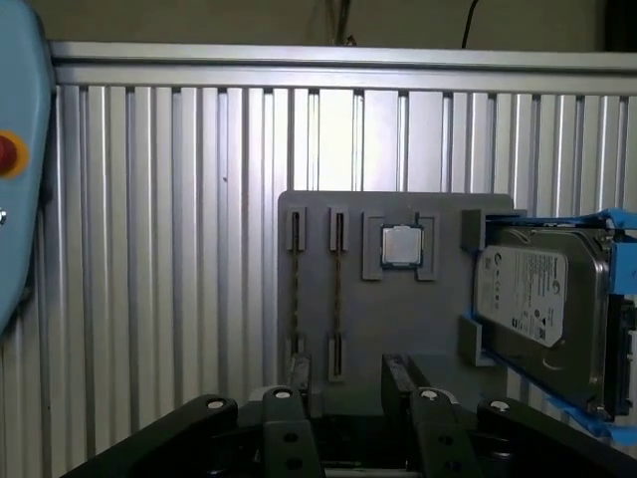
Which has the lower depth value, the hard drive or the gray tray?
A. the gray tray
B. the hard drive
B
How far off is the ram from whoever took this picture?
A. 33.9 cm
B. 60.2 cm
A
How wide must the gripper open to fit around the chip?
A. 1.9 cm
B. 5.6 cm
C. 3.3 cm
C
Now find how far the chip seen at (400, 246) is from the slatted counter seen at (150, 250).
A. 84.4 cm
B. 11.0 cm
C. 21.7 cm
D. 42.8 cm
C
